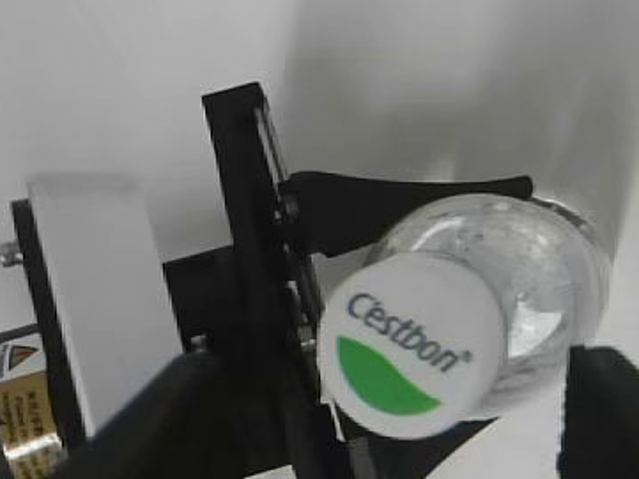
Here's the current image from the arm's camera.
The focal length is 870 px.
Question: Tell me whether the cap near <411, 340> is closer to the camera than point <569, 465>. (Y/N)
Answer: N

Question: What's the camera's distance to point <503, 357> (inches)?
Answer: 6.3 inches

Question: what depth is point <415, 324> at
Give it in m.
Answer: 0.154 metres

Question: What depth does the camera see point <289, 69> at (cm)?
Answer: 33.6 centimetres

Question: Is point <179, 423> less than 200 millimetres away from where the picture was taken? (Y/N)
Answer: Y

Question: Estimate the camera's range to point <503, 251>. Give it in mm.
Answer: 191 millimetres

